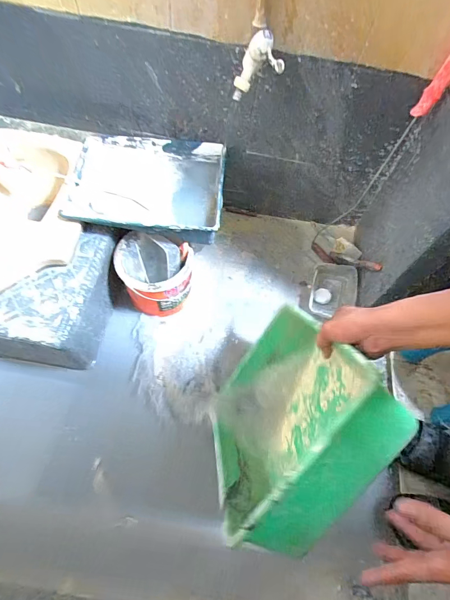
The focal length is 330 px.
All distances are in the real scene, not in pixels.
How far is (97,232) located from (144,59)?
0.411 metres

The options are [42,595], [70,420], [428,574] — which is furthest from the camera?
[70,420]

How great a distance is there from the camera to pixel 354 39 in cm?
69.6

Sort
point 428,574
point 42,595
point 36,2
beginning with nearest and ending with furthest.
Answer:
point 428,574 < point 42,595 < point 36,2

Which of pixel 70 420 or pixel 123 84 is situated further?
pixel 70 420

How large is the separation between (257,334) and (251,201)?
0.436 meters

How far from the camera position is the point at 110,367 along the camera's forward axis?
3.145ft

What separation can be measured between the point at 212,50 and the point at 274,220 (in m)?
0.527

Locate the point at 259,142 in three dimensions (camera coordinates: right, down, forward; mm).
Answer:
(93, -427, 903)

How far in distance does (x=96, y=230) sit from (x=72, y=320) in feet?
0.747

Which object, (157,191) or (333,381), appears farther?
(157,191)

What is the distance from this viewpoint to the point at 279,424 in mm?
708

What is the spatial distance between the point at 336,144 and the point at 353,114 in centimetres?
8.7

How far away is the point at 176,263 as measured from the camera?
83.8 centimetres

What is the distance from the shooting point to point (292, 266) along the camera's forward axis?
1.057m

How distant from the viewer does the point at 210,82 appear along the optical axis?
2.592 ft

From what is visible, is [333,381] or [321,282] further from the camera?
[321,282]

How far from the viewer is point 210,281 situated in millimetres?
990

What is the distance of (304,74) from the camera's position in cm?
74.4

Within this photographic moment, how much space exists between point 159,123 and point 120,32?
212mm

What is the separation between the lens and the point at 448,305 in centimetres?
39.0

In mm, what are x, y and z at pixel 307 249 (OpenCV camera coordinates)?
(271, -168, 1102)

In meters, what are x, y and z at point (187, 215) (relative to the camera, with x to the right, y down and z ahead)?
(-0.091, -0.207, 0.817)
